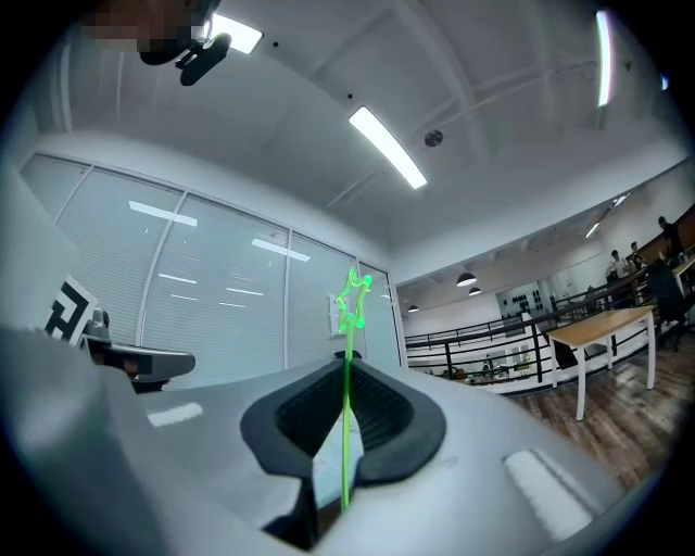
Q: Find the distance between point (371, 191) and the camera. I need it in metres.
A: approximately 2.79 m
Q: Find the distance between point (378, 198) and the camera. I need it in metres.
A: approximately 2.94 m
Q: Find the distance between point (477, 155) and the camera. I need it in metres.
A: approximately 2.05 m
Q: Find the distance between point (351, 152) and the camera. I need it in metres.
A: approximately 2.06 m
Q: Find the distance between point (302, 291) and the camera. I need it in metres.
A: approximately 1.65 m
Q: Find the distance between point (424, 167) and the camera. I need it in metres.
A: approximately 2.43 m
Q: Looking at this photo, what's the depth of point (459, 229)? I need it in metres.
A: approximately 2.46 m
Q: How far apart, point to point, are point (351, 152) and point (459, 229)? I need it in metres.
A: approximately 2.18 m
